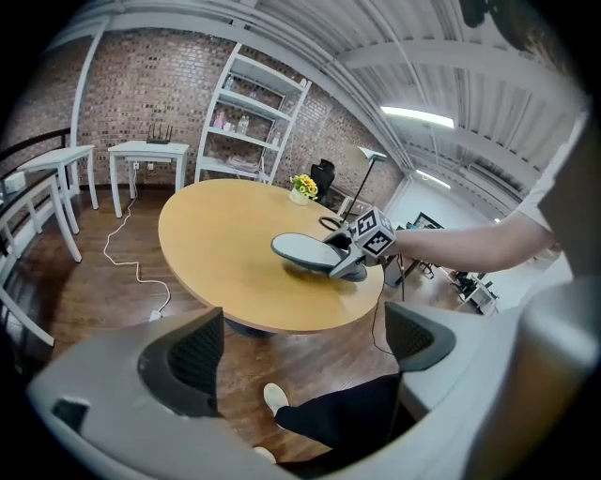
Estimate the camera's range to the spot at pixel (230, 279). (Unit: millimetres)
290 mm

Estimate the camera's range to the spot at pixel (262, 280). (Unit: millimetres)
327 mm

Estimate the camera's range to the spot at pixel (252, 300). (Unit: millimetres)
273 mm

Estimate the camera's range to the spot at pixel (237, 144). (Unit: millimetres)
1975 mm

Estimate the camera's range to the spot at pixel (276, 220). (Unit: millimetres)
616 mm

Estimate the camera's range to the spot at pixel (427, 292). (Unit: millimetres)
2443 mm

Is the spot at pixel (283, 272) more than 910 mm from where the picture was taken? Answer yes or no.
no

